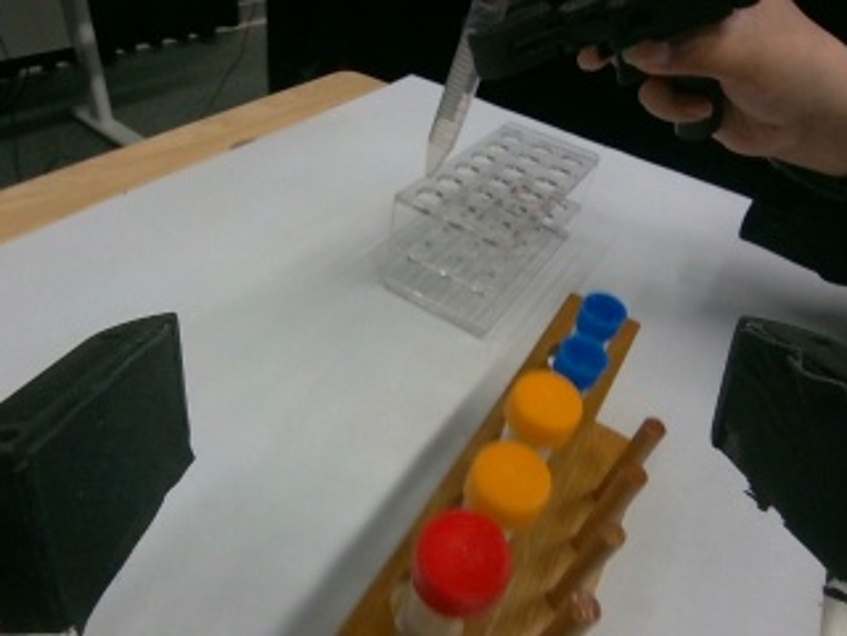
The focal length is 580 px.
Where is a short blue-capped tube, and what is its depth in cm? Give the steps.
Pixel: (580, 353)
Endpoints: (563, 345), (600, 375)
Span in the image = sqrt((600 - 563)^2 + (375 - 345)^2) = 48 px
True span: about 1.5 cm
Depth = focal length * true span / span in the image = 580 * 1.5 / 48 = 18.1 cm
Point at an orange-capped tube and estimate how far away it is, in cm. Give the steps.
Pixel: (506, 488)
Endpoints: (475, 462), (544, 506)
Span in the image = sqrt((544 - 475)^2 + (506 - 462)^2) = 82 px
True span: about 2.0 cm
Depth = focal length * true span / span in the image = 580 * 2.0 / 82 = 14.1 cm
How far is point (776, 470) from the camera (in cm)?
7.9
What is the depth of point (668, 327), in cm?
39.9
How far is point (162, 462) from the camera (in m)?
0.083
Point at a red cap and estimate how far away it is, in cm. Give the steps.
Pixel: (461, 560)
Endpoints: (414, 563), (509, 563)
Span in the image = 509 - 414 = 95 px
True span: about 2.0 cm
Depth = focal length * true span / span in the image = 580 * 2.0 / 95 = 12.2 cm
